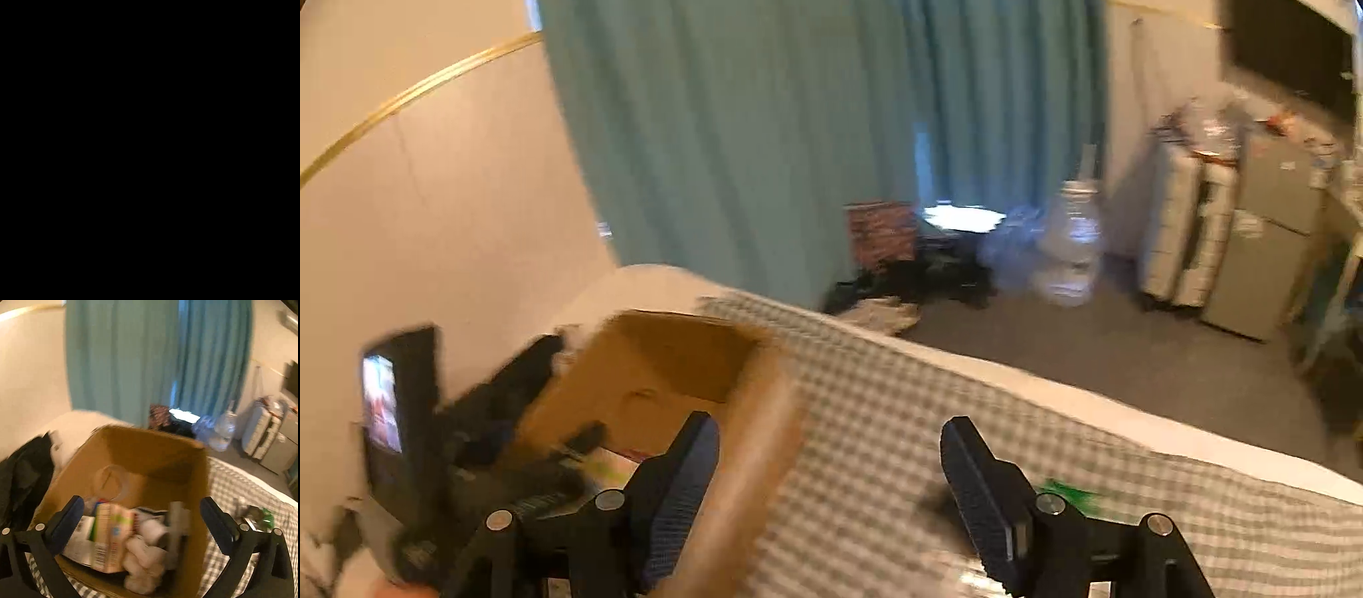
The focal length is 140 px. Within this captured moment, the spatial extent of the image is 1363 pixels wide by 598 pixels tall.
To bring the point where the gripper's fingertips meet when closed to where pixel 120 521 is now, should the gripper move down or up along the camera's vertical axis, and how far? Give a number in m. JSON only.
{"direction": "down", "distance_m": 0.059}

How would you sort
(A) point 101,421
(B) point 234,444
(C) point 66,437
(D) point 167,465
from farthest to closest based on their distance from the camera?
(B) point 234,444 > (A) point 101,421 > (C) point 66,437 > (D) point 167,465

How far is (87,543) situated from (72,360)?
0.742m

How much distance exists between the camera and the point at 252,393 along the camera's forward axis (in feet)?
4.227

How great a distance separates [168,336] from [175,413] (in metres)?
1.100

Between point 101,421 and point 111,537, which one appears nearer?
point 111,537

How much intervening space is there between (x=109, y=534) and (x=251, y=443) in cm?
166.6

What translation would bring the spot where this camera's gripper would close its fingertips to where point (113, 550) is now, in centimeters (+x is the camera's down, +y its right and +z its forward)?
(9.0, -3.8, 1.7)

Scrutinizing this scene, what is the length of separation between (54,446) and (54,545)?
328mm

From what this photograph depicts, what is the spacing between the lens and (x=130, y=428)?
0.262m

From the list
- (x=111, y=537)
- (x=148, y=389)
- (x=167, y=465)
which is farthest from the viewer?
(x=148, y=389)

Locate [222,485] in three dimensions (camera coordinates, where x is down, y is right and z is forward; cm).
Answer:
(9.7, 20.3, 34.1)

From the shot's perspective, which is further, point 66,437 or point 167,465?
point 66,437

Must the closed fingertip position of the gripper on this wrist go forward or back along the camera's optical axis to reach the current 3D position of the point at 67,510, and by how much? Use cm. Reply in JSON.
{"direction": "back", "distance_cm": 5.4}

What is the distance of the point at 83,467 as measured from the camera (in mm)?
227

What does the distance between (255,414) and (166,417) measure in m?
1.099

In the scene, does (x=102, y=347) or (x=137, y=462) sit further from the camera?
(x=102, y=347)

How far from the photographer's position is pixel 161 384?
5.080 ft

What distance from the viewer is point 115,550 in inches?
5.76

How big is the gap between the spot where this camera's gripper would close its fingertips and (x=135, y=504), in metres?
0.183

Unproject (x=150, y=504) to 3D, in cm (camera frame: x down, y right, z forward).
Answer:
(12.1, 0.4, 29.4)

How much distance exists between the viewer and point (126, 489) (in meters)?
0.318

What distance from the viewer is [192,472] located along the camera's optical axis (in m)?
0.291

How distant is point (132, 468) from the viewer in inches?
13.35

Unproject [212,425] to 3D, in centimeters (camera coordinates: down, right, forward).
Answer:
(-26.8, 70.4, 143.9)

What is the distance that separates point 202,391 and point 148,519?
189.2cm

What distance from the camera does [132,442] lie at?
28.2cm
